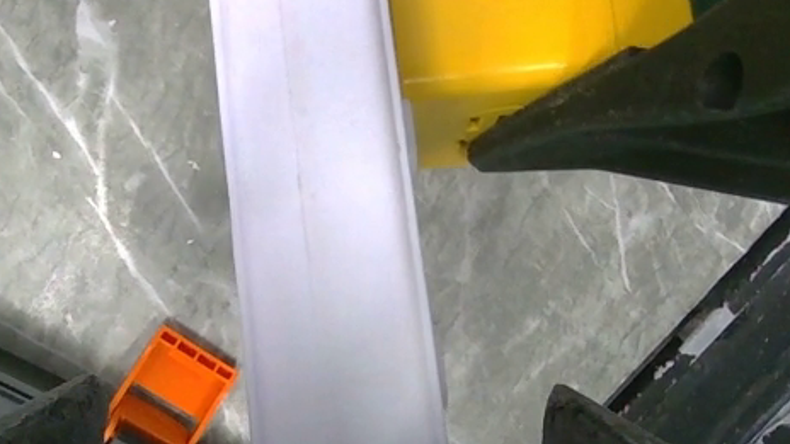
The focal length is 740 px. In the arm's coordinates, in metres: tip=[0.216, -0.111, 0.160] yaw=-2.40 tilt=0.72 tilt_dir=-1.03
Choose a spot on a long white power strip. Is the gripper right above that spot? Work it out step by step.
Long white power strip: at (343, 381)
Spot straight below the gripper: (323, 395)
Offset right in the image ≈ -0.001 m
Offset up in the image ≈ 0.013 m
Image right, in the arm's axes = (cos(yaw), sin(yaw)) = (cos(-2.40), sin(-2.40)) = (-0.737, -0.675)
Image up, in the arm's axes = (-sin(yaw), cos(yaw)) = (0.675, -0.737)
Move = offset right × image right + offset up × image up = -0.001 × (-0.737, -0.675) + 0.013 × (0.675, -0.737) = (0.010, -0.009) m
New position = tip + move = (0.216, -0.111) + (0.010, -0.009) = (0.226, -0.120) m
Length of the move = √(0.010² + (-0.009)²) = 0.013 m
Lined up (within 0.02 m)? 0.013 < 0.02, so yes
